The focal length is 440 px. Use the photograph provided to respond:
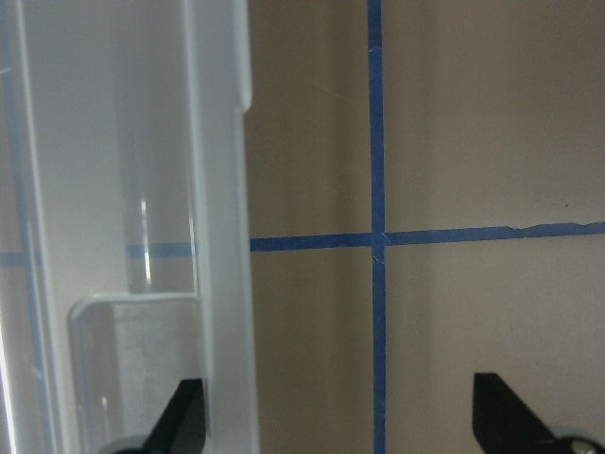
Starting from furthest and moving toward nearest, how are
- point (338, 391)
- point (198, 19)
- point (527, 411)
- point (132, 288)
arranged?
point (338, 391), point (132, 288), point (198, 19), point (527, 411)

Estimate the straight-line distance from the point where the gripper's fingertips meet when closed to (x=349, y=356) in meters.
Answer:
0.19

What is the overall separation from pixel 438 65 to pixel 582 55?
112 mm

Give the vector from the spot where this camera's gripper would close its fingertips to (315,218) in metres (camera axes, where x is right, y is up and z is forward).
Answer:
(-0.004, 0.064, 0.163)

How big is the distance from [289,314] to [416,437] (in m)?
0.15

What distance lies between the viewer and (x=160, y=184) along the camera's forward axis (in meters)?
0.31

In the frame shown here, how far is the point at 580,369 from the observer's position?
361 mm

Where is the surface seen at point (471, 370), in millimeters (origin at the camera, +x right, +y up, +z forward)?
(133, -115, 351)

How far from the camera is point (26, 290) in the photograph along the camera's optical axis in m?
0.31

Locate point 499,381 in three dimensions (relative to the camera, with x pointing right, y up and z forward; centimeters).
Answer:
(6.1, -4.8, 13.7)

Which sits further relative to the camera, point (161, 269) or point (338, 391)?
point (338, 391)

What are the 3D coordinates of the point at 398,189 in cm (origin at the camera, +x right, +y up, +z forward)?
(7.0, 2.8, 32.6)

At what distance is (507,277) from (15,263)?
0.36m

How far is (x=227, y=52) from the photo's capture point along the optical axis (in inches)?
11.85

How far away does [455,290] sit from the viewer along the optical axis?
34.1 centimetres

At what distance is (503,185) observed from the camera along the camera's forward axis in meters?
0.33

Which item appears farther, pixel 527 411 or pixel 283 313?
pixel 283 313

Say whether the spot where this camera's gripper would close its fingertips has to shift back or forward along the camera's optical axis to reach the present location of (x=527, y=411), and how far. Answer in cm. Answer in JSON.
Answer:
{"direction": "back", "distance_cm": 4.2}

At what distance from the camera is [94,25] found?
0.953 feet

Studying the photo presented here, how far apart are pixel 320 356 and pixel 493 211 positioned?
0.17m

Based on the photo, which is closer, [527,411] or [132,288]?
[527,411]

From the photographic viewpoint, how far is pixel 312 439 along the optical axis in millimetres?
347

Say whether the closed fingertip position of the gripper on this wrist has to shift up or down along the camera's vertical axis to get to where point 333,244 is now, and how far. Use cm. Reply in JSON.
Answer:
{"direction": "up", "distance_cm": 4.5}

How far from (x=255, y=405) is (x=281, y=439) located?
36mm

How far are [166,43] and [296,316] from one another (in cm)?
21.3

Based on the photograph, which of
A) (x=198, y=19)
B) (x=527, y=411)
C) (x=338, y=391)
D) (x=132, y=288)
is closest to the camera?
(x=527, y=411)

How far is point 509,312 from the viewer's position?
34.7 centimetres
